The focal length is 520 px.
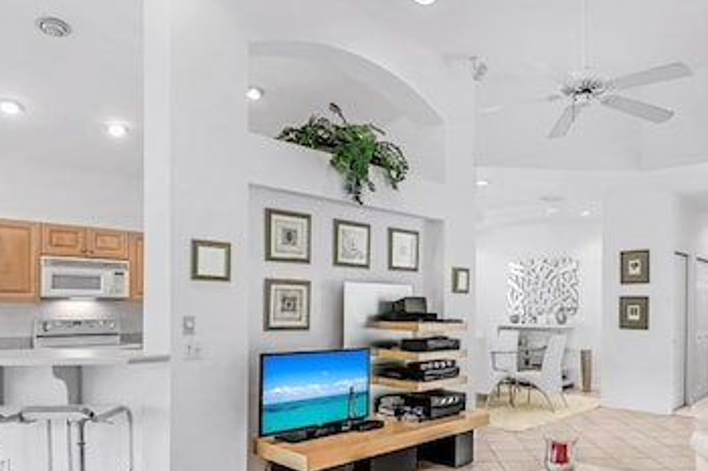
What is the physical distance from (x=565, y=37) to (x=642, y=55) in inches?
31.4

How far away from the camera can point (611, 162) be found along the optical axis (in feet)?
18.4

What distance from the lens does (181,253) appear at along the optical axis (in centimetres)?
325

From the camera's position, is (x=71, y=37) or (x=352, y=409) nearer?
(x=352, y=409)

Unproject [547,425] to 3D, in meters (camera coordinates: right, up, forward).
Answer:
(2.08, -2.05, 5.12)

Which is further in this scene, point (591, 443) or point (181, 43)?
point (591, 443)

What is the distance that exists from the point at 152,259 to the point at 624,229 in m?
5.38

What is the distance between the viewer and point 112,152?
620 cm

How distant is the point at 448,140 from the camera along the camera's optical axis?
186 inches

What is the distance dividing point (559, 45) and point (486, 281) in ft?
17.7

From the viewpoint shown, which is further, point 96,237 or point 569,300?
point 569,300

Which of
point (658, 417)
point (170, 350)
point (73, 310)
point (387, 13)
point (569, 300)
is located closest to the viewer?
point (170, 350)

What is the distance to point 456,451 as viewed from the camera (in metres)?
3.88

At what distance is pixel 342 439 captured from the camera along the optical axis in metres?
3.32

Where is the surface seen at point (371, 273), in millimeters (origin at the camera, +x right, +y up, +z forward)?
(169, -327, 4218)

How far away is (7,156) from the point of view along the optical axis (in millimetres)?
6104

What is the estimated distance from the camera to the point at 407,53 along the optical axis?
4517 mm

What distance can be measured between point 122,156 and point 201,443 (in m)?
4.00

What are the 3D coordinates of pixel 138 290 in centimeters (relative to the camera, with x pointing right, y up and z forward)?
(-235, -68, 649)

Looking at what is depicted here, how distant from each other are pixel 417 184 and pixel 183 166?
6.04 ft

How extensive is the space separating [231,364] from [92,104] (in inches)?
121

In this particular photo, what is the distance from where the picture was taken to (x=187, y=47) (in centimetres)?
344

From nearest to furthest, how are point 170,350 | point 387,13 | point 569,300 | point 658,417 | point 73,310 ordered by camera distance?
point 170,350 → point 387,13 → point 658,417 → point 73,310 → point 569,300
